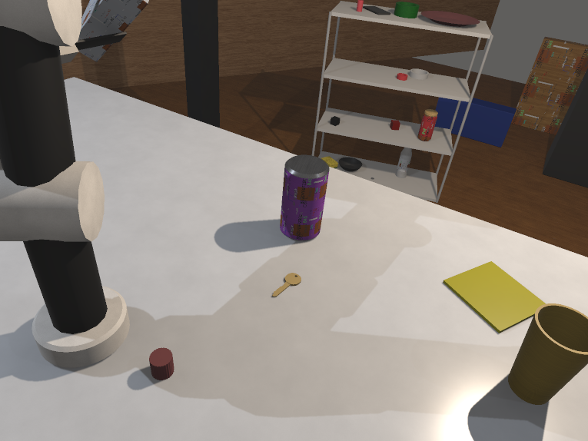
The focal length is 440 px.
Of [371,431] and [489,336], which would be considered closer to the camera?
[371,431]

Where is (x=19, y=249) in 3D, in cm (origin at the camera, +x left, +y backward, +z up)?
(39.0, -62.7, -4.1)

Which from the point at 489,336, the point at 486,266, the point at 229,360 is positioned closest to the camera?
the point at 229,360

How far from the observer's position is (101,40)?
1.817ft

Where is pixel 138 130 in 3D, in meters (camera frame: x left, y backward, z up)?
(0.337, -0.956, 0.196)

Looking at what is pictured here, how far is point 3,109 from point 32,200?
0.249 feet

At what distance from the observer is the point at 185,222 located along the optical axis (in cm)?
70.9

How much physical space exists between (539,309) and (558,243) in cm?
191.5

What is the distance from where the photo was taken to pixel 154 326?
0.54m

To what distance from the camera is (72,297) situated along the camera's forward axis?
0.45 m

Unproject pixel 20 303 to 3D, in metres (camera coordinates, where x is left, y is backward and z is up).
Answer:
(0.341, -0.550, -0.103)

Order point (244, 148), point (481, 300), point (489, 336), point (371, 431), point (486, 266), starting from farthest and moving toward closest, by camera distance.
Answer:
point (244, 148) > point (486, 266) > point (481, 300) > point (489, 336) > point (371, 431)

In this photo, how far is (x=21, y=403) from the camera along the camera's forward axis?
0.45 m

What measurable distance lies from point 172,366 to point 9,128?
285mm

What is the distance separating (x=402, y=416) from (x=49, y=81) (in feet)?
1.52

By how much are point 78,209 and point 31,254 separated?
3.29 inches

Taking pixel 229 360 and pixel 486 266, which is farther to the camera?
pixel 486 266

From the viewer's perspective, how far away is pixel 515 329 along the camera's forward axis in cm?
58.4

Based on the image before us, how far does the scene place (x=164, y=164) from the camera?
85.0cm

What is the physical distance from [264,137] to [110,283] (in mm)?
2239

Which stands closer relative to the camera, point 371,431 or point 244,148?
point 371,431

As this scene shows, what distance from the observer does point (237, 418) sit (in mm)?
455

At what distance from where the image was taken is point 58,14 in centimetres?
33.2
